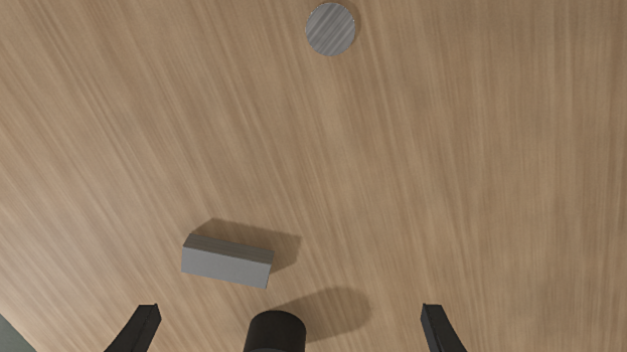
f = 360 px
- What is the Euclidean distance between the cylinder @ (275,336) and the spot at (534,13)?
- 23.0cm or so.
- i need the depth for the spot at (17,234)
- I'd estimate 23.6cm.
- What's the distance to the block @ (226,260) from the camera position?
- It's roughly 22.1cm from the lens.
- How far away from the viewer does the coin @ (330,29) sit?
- Its depth is about 16.8cm.
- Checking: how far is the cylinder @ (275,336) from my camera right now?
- I'd estimate 23.7cm.
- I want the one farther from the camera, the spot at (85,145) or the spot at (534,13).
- The farther one is the spot at (85,145).
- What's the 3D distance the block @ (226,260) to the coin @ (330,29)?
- Estimated: 14.4cm.
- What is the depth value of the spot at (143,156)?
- Around 20.5cm.
